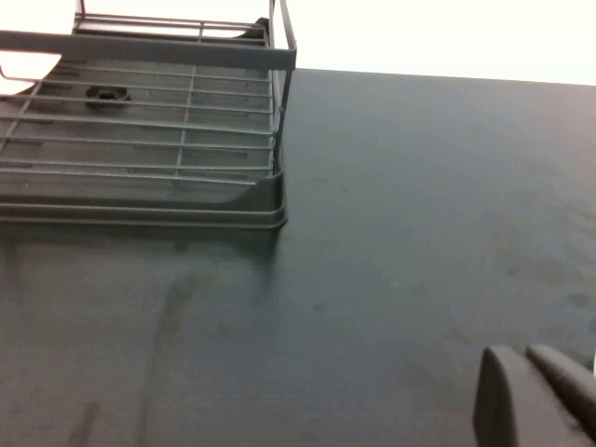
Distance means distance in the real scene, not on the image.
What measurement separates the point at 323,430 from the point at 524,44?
1.781 feet

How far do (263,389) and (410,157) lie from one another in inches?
9.40

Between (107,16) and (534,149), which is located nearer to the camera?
(534,149)

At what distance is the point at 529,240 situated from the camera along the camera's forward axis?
398 millimetres

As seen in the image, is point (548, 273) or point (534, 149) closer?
point (548, 273)

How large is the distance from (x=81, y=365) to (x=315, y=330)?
12.9 cm

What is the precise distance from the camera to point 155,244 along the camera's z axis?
0.365 m

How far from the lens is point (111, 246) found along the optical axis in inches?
14.12

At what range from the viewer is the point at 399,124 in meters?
0.492

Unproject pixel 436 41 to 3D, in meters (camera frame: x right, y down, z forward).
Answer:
(0.161, -0.223, 0.652)

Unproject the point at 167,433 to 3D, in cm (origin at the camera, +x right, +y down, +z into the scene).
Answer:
(-6.4, 9.8, 28.2)

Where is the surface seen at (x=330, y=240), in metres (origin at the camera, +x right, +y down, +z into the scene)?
(0.023, 0.003, 0.379)

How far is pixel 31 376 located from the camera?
297 mm

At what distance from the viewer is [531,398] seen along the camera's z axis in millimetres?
92

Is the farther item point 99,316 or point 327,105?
point 327,105

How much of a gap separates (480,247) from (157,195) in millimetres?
226

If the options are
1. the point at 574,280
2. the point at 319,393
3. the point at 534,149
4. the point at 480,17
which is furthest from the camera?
the point at 480,17

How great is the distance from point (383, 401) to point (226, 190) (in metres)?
0.184

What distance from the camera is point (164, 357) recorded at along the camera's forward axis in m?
0.312

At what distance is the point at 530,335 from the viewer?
0.340m

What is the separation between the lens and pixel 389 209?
1.338 ft

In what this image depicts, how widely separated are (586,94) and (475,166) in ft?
0.659

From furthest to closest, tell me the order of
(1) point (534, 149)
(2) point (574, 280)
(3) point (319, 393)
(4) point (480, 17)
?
(4) point (480, 17)
(1) point (534, 149)
(2) point (574, 280)
(3) point (319, 393)
